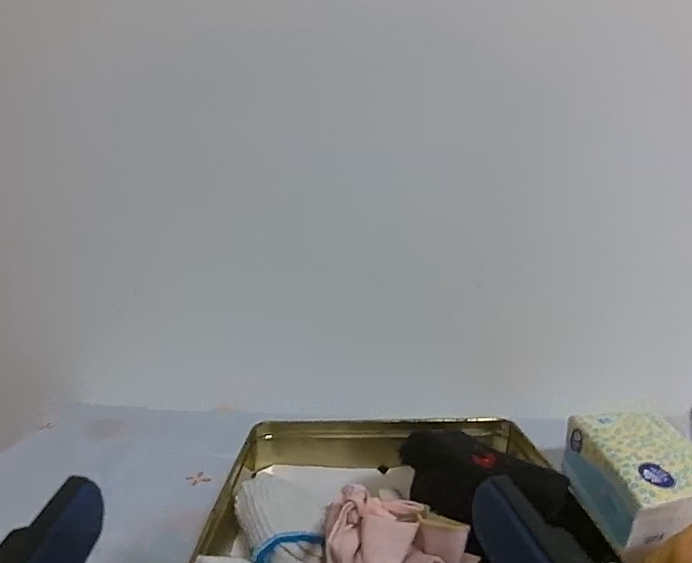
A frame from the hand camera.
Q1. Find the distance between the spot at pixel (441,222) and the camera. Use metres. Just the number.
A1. 0.402

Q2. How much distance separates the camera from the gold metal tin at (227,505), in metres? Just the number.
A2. 0.237

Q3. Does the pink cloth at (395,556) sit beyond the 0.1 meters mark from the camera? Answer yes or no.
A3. Yes.

